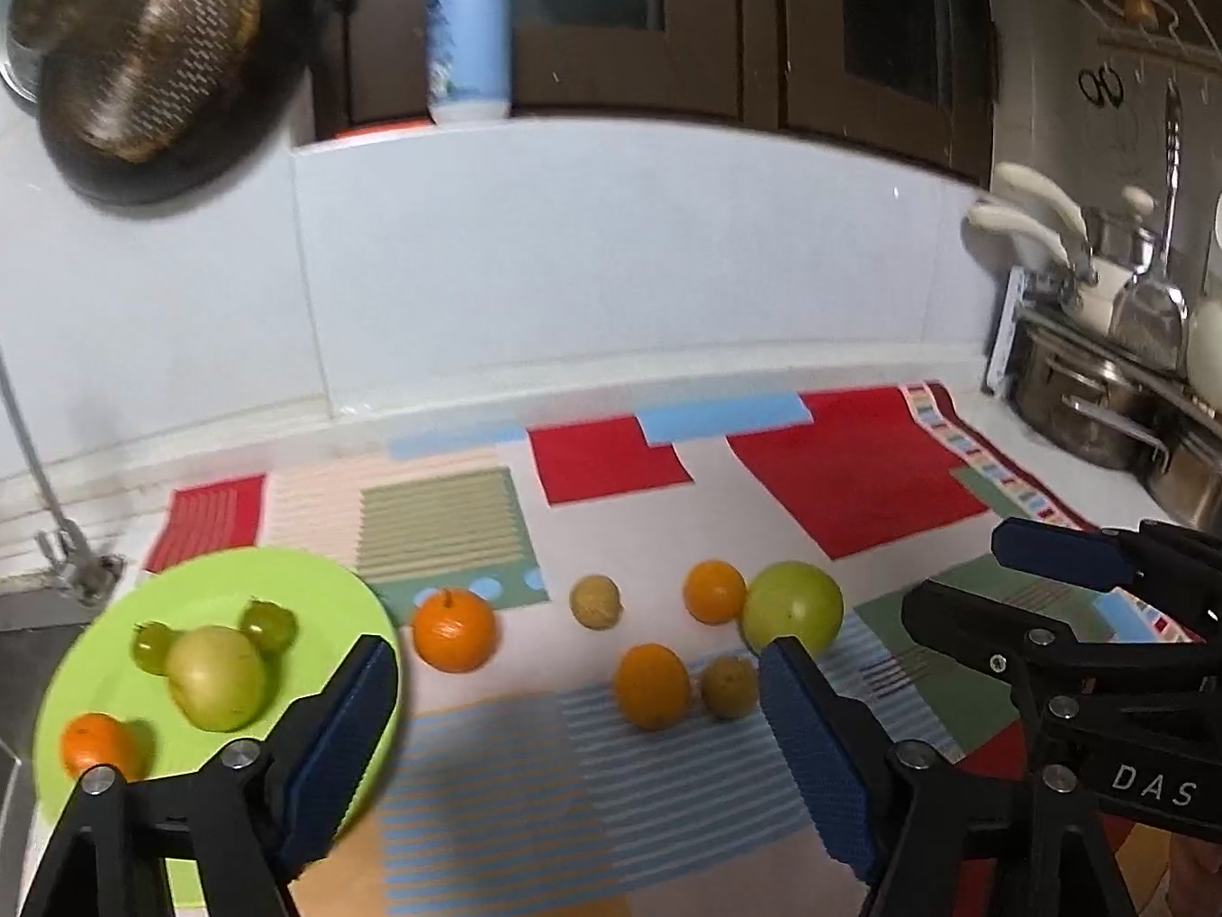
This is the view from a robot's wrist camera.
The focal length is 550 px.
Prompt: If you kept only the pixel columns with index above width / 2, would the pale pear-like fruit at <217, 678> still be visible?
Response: No.

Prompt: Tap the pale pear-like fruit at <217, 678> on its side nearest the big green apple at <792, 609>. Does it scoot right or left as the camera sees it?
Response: Left.

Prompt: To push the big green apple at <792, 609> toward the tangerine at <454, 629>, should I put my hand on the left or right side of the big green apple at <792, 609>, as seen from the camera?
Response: Right.

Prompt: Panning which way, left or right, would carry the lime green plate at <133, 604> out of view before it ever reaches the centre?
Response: Right.

